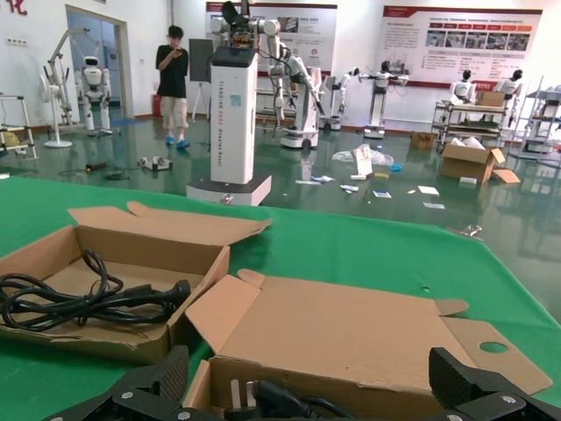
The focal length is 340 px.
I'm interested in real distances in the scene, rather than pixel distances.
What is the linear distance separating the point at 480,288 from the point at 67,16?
681.9 centimetres

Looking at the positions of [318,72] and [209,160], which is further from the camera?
[318,72]

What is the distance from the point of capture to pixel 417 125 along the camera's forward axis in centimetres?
653.4

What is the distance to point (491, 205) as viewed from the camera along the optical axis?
3.470 m

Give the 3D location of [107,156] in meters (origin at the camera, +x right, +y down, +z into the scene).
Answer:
(-2.342, -0.750, 4.568)

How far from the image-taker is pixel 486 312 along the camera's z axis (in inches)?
18.42

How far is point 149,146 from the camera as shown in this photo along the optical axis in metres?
5.263

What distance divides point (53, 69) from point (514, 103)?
7.112 meters

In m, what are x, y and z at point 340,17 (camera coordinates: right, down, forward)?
(1.074, -3.613, 6.298)

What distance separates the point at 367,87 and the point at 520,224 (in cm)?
427.5

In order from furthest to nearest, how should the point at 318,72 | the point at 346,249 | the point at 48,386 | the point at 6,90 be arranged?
the point at 318,72 → the point at 6,90 → the point at 346,249 → the point at 48,386

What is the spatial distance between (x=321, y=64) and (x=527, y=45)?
138.33 inches

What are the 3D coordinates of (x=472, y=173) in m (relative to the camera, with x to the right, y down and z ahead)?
(2.424, -0.503, 4.360)

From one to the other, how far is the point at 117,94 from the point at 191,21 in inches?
80.56

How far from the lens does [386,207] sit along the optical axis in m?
3.316

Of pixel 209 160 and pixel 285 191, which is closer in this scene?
pixel 285 191

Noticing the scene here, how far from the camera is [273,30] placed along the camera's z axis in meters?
2.560

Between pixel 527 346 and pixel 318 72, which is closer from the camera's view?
pixel 527 346

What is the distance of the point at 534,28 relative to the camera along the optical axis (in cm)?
569.1

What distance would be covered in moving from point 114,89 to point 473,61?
261.71 inches

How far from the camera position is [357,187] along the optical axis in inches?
151.49

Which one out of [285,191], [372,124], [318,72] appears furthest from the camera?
[372,124]

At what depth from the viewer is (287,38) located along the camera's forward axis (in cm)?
660.1
